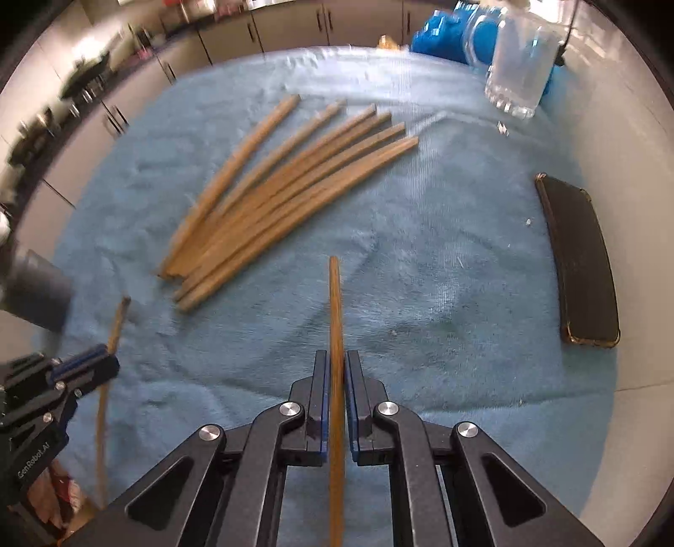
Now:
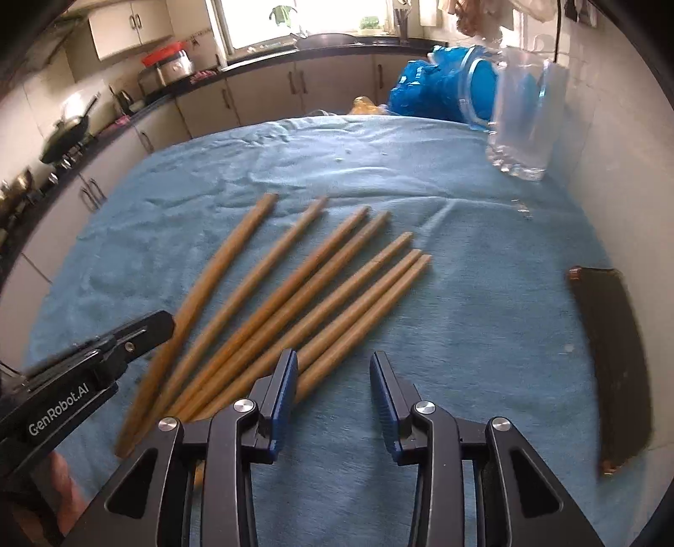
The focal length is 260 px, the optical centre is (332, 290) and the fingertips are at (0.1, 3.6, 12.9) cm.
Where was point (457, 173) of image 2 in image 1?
[453, 98]
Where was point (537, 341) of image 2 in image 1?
[499, 209]
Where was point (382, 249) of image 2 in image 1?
[383, 130]
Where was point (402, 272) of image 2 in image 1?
[395, 145]
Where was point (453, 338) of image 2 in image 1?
[427, 190]
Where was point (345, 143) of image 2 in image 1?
[365, 69]
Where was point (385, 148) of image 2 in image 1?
[397, 75]
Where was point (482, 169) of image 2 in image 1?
[476, 99]
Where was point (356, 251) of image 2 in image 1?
[363, 132]
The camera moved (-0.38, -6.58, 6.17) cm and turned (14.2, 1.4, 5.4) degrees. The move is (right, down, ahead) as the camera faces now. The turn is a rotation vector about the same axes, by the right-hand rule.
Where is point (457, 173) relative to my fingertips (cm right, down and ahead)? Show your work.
Same point in image 1: (453, 98)
Lens distortion: too large to triangulate
Depth by eye ≈ 21.6 cm
Right of the camera ≈ 12.4 cm
Down from the camera ≈ -11.6 cm
From the fingertips = (right, down, depth) - fingertips = (12.4, -11.6, 21.6) - (0.1, 3.6, 12.9) = (12.3, -15.2, 8.7) cm
Between the fingers? no
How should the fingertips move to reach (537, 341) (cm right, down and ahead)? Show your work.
Same point in image 1: (499, 209)
Lens distortion: too large to triangulate
Depth by eye ≈ 12.1 cm
Right of the camera ≈ 12.7 cm
Down from the camera ≈ 3.2 cm
From the fingertips = (right, down, depth) - fingertips = (12.7, 3.2, 12.1) - (0.1, 3.6, 12.9) = (12.6, -0.4, -0.8) cm
Between the fingers? no
